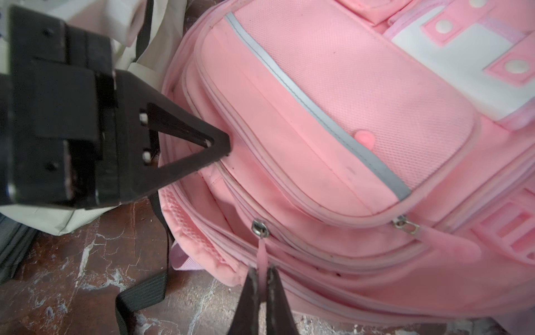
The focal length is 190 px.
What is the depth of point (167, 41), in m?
0.252
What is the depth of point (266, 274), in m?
0.087
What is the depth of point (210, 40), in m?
0.179
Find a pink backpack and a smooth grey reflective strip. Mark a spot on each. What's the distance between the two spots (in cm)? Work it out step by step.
Pink backpack: pixel (370, 102), depth ≈ 14.1 cm
Smooth grey reflective strip: pixel (359, 150), depth ≈ 12.6 cm
Gap across the image ≈ 3.8 cm
Depth gap = 14.1 - 12.6 = 1.5 cm
Straight-line distance = √(gap across the image² + depth gap²) = √(3.8² + 1.5²) = 4.1 cm
